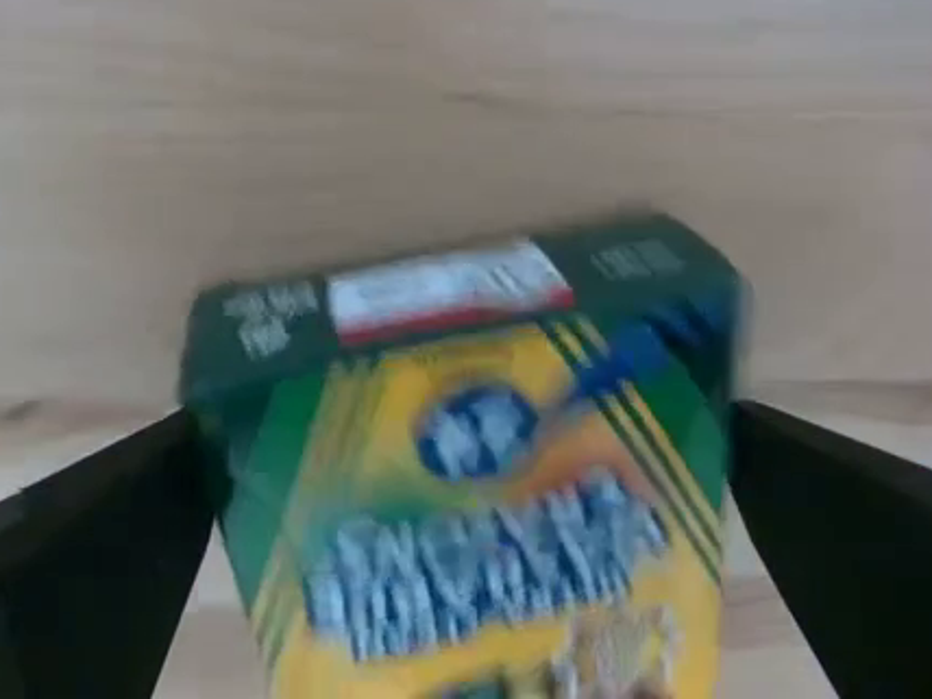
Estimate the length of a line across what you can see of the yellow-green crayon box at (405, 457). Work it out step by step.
Physical size ≈ 6.7 cm
Opposite edges: (212, 457), (726, 457)
Size in the image = 726 - 212 = 514 px
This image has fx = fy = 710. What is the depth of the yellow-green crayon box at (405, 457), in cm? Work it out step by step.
Distance = focal length × physical size / size in the image = 710 × 6.7 / 514 = 9.3 cm
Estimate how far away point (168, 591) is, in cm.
8.9
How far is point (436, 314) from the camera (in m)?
0.09
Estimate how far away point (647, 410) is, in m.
0.09
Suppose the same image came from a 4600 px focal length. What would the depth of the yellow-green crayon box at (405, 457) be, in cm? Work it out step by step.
Distance = focal length × physical size / size in the image = 4600 × 6.7 / 514 = 60.0 cm
